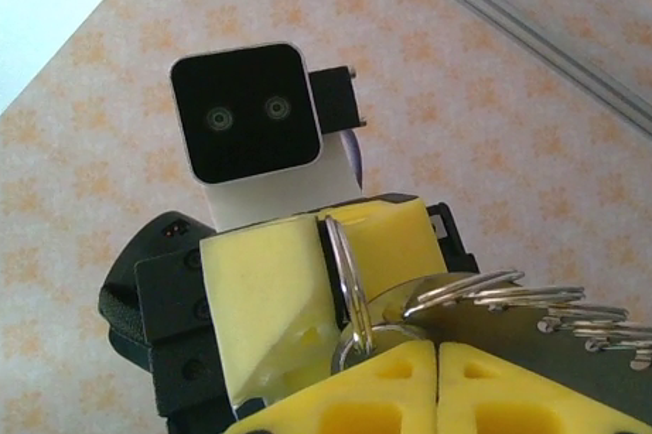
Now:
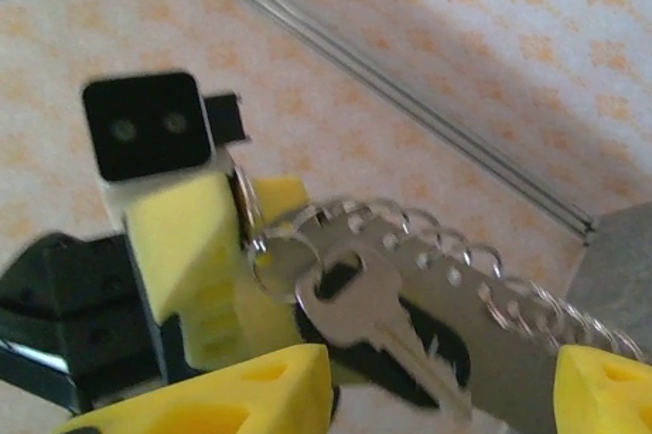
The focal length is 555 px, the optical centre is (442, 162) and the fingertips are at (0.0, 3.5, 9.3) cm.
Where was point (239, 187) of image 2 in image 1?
[331, 250]
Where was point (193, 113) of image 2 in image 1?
[298, 96]
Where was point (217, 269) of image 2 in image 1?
[306, 351]
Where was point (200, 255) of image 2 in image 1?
[281, 339]
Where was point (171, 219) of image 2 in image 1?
[251, 276]
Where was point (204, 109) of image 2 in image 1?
[310, 91]
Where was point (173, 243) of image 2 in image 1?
[251, 313]
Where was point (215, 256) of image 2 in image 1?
[303, 338]
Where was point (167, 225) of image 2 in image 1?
[246, 283]
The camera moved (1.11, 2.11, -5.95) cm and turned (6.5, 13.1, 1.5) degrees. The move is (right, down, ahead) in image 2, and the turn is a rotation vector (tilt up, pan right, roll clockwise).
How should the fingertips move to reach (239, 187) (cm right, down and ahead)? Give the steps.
In image 1: (331, 250)
Lens distortion: small
With the camera's turn undone = (331, 250) rotated by (-6.5, -13.1, -1.5) degrees = (189, 331)
Disparity in y = 331 − 187 = 144 px
Pixels from centre = 331 − 162 = 169 px
Depth = (focal length × move down − pixels from centre × move ahead) / disparity = (555 × 2.11 − 169 × (-5.95)) / 144 = (1171.05 − (-1005.55)) / 144 = 2176.6 / 144 = 15.1 cm
Right of the camera = (x − centre x) × depth / focal length = (239 − 442) × 15.1 / 555 = -5.5 cm
Down from the camera = (y − centre y) × depth / focal length = (187 − 162) × 15.1 / 555 = 0.7 cm
From the fingertips = (right, down, depth) − fingertips = (-5.5, 0.7, 15.1) − (0.0, 3.5, 9.3) = (-5.5, -2.8, 5.8) cm
If I closed now, would that point be between the fingertips? no
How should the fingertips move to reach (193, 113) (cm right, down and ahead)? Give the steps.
In image 1: (298, 96)
Lens distortion: small
With the camera's turn undone = (298, 96) rotated by (-6.5, -13.1, -1.5) degrees = (152, 162)
Disparity in y = 162 − 113 = 49 px
Pixels from centre = 162 − 162 = 0 px
Depth = (focal length × move down − pixels from centre × move ahead) / disparity = (555 × 2.11 − 0 × (-5.95)) / 49 = (1171.05 − 0) / 49 = 1171.05 / 49 = 23.9 cm
Right of the camera = (x − centre x) × depth / focal length = (193 − 442) × 23.9 / 555 = -10.7 cm
Down from the camera = (y − centre y) × depth / focal length = (113 − 162) × 23.9 / 555 = -2.1 cm
From the fingertips = (right, down, depth) − fingertips = (-10.7, -2.1, 23.9) − (0.0, 3.5, 9.3) = (-10.7, -5.6, 14.6) cm
If I closed now, would that point be between the fingertips? no
